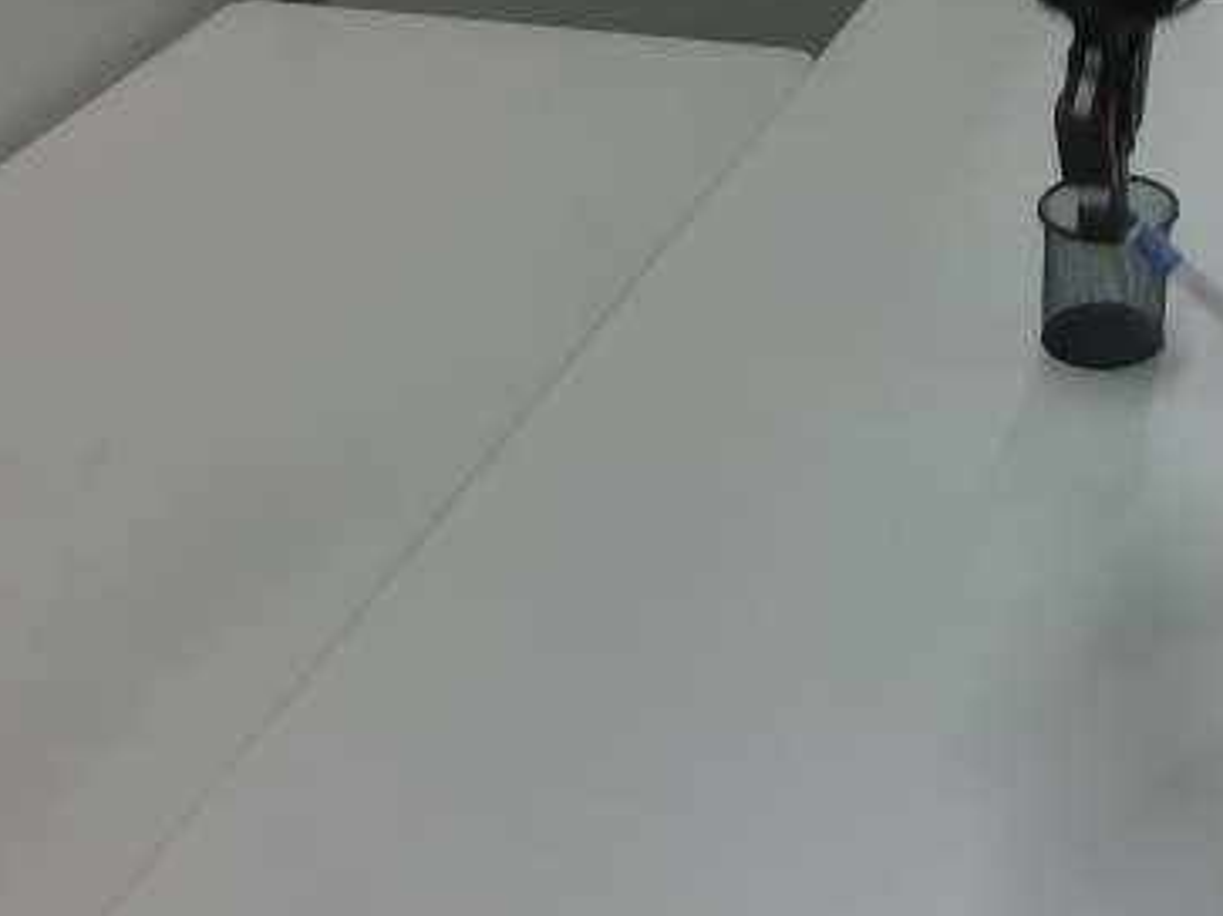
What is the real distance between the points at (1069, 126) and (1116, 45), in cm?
4.5
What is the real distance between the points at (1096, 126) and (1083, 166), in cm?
3.9
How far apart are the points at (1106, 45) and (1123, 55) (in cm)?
2.3
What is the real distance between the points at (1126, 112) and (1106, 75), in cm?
3.4
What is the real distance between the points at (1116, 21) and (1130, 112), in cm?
5.5
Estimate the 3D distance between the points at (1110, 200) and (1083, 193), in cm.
1.5
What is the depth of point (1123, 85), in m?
1.039
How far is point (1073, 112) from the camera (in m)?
1.009
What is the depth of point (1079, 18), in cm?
101.0
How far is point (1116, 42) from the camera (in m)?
1.013
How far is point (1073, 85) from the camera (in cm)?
104.7
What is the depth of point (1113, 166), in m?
1.043
